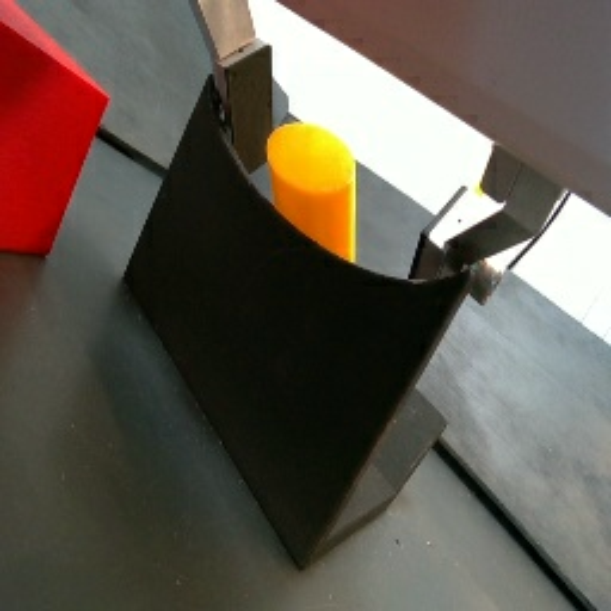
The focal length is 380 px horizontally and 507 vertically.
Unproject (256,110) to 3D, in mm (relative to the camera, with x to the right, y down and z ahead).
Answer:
(-17, -59, 148)

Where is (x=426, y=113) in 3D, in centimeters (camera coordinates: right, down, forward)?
(19.5, -22.3, 56.7)

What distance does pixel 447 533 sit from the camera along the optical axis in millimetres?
191

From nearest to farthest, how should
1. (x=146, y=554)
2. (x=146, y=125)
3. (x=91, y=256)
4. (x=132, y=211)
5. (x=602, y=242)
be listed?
1. (x=146, y=554)
2. (x=91, y=256)
3. (x=132, y=211)
4. (x=146, y=125)
5. (x=602, y=242)

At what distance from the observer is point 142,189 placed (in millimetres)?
298

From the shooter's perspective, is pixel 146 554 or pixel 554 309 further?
pixel 554 309

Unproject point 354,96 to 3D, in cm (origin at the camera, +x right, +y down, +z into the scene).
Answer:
(9.5, -26.8, 62.9)

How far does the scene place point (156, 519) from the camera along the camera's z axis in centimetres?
8.5

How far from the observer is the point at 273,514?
110 mm

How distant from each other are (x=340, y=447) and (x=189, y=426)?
0.049 metres

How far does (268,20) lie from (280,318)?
793mm

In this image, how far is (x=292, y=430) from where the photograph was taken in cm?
11.1

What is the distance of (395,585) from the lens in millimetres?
126

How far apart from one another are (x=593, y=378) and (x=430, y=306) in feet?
1.102

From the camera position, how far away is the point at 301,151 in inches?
4.82

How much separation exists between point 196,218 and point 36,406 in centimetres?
7.6

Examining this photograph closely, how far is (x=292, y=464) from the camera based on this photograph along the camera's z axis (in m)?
0.109

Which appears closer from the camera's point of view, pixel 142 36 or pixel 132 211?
pixel 132 211

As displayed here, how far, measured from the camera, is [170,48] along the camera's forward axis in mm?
399

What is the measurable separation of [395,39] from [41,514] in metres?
0.095

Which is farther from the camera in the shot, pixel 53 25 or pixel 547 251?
pixel 547 251

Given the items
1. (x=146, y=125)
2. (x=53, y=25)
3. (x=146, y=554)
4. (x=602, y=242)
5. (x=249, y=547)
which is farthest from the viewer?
(x=602, y=242)

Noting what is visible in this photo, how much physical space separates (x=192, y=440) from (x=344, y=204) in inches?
2.88
